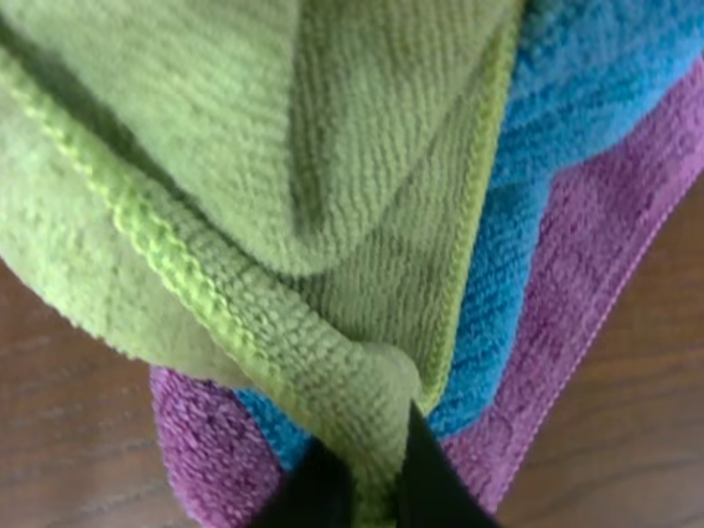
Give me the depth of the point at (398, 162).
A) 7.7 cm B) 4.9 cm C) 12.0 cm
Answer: A
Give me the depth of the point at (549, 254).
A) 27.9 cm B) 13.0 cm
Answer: B
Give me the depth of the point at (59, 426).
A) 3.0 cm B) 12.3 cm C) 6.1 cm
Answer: B
